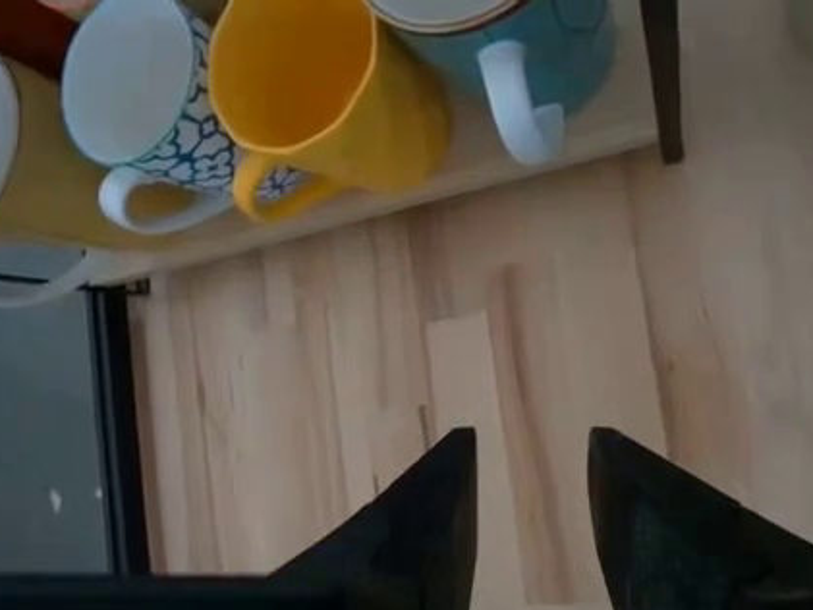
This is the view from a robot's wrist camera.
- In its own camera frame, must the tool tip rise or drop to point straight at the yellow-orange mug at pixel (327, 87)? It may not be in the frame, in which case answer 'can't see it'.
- up
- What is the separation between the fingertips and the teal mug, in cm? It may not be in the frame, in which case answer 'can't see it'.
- around 18.0 centimeters
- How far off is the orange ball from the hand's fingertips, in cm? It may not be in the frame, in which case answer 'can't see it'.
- can't see it
